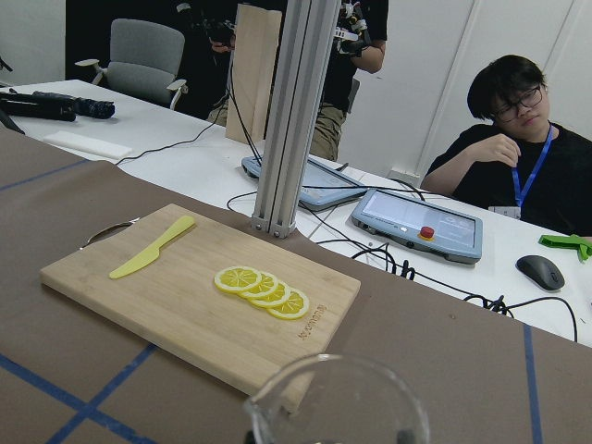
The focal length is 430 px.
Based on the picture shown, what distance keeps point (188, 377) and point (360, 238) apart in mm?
599

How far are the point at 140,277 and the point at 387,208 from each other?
687mm

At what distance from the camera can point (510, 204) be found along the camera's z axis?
1.332 metres

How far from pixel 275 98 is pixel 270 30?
29.66 inches

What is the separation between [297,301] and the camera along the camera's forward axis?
1.729 feet

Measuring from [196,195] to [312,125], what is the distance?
0.473 m

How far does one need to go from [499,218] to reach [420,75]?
1.359 meters

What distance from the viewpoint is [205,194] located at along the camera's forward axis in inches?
39.68

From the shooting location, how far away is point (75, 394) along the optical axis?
0.387 meters

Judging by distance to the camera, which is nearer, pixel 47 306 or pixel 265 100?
pixel 47 306

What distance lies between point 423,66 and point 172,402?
2.281 metres

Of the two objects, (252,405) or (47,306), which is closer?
(252,405)

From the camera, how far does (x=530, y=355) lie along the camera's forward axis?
552mm

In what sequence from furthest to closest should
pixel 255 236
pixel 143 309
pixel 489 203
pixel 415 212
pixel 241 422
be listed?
pixel 489 203 > pixel 415 212 > pixel 255 236 > pixel 143 309 > pixel 241 422

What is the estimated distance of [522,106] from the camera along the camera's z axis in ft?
4.072

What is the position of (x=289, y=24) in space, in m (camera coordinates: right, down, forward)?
(-0.009, -0.252, 0.549)

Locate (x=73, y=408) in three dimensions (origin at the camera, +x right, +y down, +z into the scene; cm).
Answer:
(-19.7, 16.5, 37.5)

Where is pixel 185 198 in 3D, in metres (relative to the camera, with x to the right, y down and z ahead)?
(-0.194, -0.039, 0.746)

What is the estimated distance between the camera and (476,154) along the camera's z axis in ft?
4.219

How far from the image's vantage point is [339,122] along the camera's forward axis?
5.497ft

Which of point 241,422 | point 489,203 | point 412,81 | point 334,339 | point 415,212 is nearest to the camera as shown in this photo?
point 241,422

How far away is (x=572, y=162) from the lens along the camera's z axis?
1305 mm
